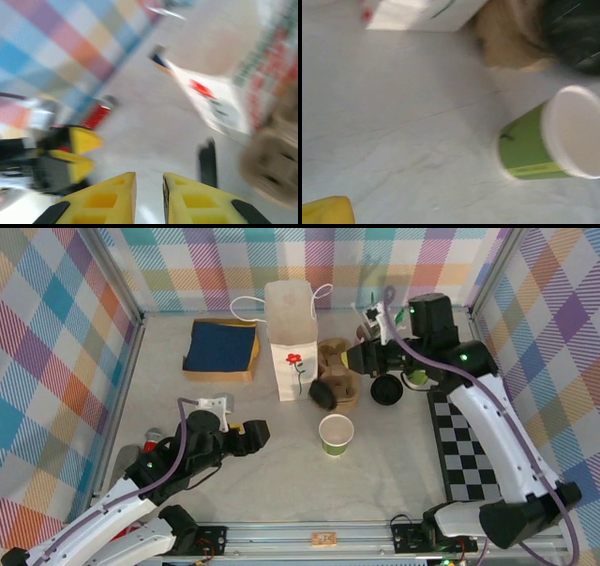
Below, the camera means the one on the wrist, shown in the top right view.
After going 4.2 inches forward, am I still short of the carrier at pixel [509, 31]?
yes

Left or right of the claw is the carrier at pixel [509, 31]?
Should be right.

